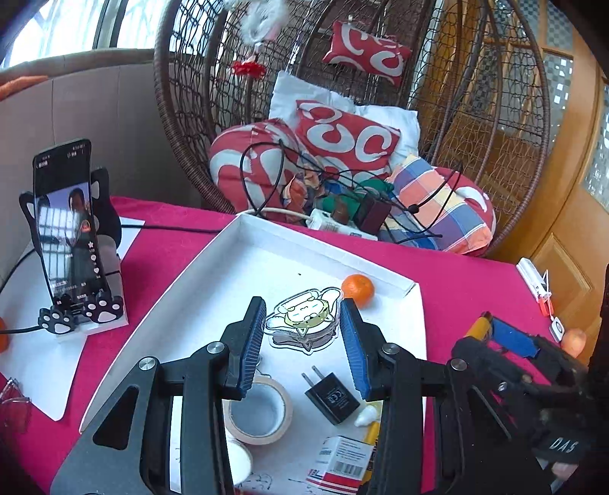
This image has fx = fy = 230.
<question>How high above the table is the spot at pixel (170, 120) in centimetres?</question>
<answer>12.5 cm</answer>
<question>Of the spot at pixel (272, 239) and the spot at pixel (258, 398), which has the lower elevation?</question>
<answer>The spot at pixel (272, 239)</answer>
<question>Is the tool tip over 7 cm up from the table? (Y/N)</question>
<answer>Y</answer>
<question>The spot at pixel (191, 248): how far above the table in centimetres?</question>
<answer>0.0 cm</answer>
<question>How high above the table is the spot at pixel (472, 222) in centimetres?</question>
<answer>7.1 cm</answer>
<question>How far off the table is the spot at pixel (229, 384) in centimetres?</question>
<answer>13.8 cm</answer>
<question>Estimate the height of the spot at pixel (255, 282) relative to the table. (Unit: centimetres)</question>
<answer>0.0 cm</answer>
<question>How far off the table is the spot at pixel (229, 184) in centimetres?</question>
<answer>3.1 cm</answer>
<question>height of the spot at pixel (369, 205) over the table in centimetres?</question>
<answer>4.0 cm</answer>
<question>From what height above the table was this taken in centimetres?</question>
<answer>21.7 cm</answer>
